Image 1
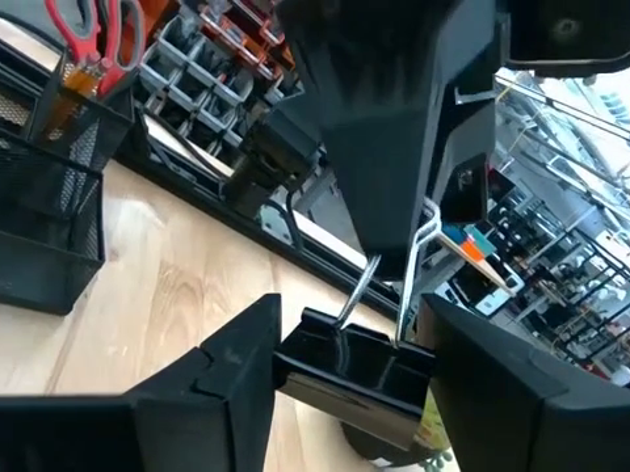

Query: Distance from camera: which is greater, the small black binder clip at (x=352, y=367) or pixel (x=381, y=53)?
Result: Pixel (x=381, y=53).
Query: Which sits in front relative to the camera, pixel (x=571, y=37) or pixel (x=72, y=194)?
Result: Pixel (x=571, y=37).
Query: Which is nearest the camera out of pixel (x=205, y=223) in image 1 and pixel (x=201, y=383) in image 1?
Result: Pixel (x=201, y=383) in image 1.
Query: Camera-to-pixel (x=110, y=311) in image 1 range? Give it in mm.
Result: 302 millimetres.
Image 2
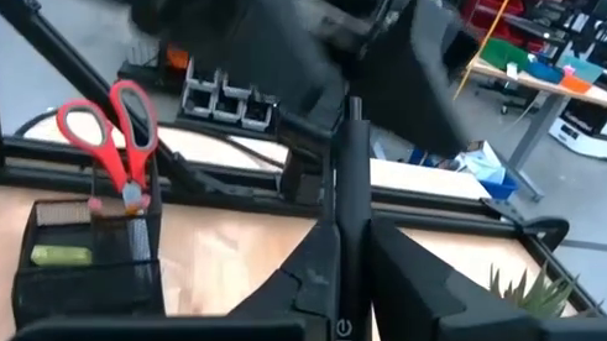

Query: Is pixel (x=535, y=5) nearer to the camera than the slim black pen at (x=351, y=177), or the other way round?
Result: The slim black pen at (x=351, y=177).
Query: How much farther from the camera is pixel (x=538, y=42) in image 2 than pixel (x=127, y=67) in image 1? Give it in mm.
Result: 3566 millimetres.
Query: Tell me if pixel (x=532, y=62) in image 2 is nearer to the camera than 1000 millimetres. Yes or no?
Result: No.
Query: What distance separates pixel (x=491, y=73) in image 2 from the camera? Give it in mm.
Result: 2141 millimetres.
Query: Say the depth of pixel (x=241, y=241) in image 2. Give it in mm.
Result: 464 millimetres.
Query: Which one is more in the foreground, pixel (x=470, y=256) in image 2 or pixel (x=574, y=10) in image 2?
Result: Pixel (x=470, y=256) in image 2.
